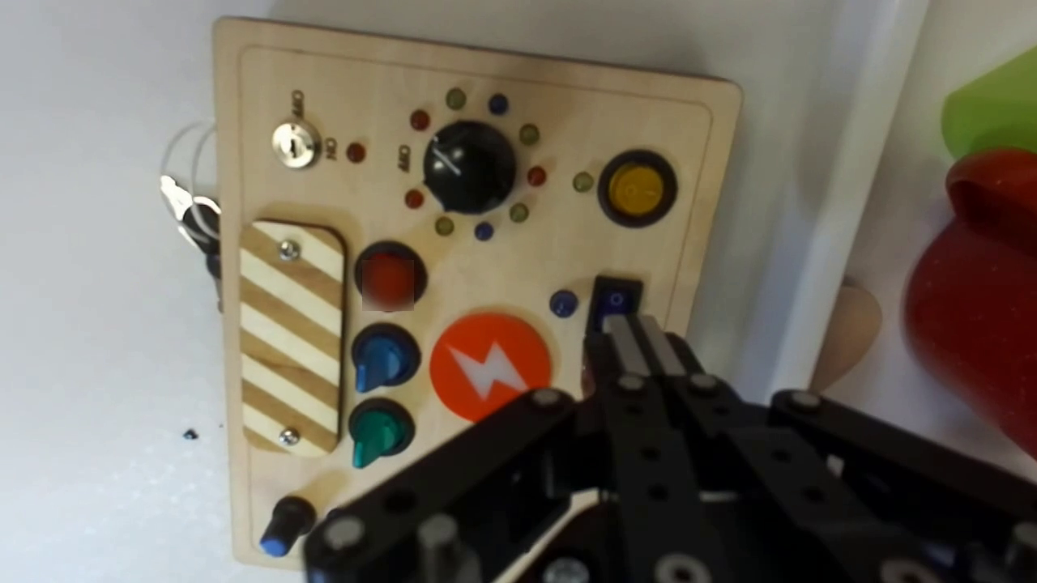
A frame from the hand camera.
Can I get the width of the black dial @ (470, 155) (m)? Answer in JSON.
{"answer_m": 0.026}
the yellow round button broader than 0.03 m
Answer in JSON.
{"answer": false}
